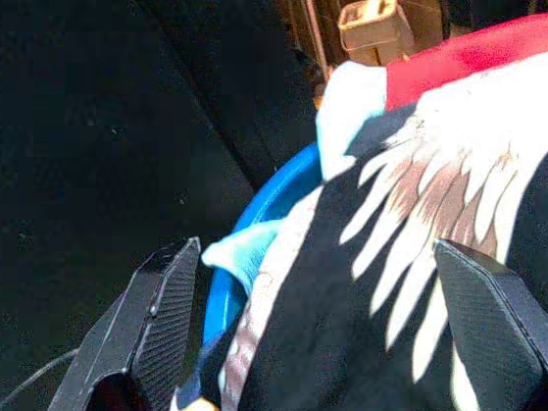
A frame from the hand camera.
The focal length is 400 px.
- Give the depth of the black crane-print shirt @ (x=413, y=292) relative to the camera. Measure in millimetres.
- 120 millimetres
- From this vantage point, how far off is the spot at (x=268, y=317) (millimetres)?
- 145 millimetres
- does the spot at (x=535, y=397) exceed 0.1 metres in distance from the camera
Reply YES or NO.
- NO
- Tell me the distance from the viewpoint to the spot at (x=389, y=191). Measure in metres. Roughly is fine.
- 0.15 metres
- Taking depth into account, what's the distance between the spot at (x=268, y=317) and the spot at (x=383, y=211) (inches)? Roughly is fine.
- 2 inches
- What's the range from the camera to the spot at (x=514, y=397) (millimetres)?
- 75 millimetres
